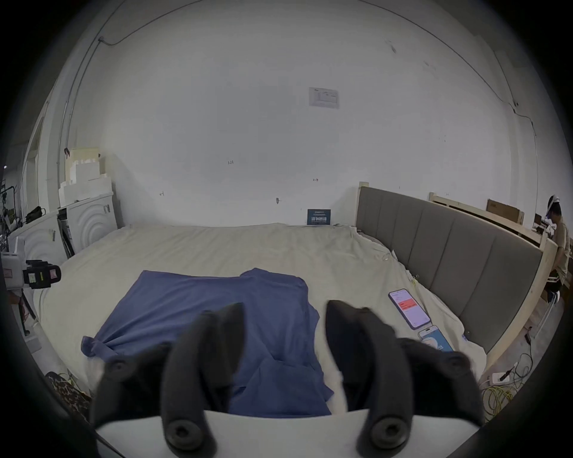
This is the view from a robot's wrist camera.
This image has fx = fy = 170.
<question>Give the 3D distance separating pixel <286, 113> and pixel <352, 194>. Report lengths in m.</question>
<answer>Approximately 0.765 meters.</answer>
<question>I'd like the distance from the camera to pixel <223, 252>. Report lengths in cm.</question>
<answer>Approximately 76.7 centimeters.</answer>
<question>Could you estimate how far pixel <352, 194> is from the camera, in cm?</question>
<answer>Approximately 119.9 centimeters.</answer>
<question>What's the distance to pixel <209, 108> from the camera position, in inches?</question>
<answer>Approximately 37.7 inches.</answer>
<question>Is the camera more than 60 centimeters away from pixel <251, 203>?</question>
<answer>Yes.</answer>
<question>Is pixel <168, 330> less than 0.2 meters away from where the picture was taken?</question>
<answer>No.</answer>
